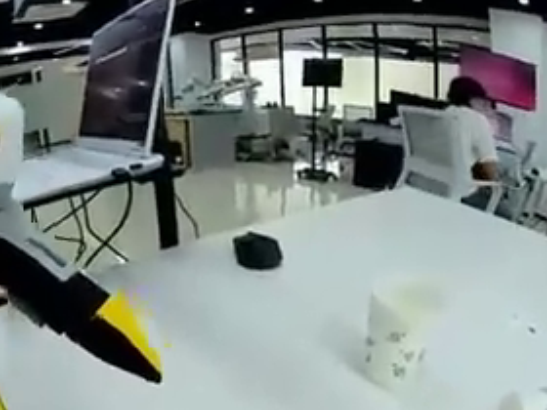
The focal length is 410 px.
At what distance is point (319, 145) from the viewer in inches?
211.22

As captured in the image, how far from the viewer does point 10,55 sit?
4.93m

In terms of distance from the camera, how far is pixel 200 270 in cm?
56.2

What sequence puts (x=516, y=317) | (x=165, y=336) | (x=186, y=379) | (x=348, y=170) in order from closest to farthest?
1. (x=186, y=379)
2. (x=165, y=336)
3. (x=516, y=317)
4. (x=348, y=170)

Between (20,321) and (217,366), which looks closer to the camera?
(217,366)

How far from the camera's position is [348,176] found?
4912 mm

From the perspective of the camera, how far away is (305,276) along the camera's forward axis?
56.1cm

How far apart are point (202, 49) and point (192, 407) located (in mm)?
6544

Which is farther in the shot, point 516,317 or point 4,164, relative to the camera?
point 516,317

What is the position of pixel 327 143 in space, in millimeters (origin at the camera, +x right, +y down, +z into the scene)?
(699, -799, 5214)

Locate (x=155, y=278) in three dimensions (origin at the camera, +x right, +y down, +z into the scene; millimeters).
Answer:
(-160, 99, 536)

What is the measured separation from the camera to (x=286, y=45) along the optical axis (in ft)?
19.52

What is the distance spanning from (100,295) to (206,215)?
318.0 cm

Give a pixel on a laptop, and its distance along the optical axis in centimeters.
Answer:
[126,71], 58.4 centimeters

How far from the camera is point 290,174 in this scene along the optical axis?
16.786 ft

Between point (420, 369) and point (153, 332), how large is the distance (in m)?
0.28

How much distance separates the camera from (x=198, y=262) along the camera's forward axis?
59.1 centimetres

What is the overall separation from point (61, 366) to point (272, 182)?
433.2cm
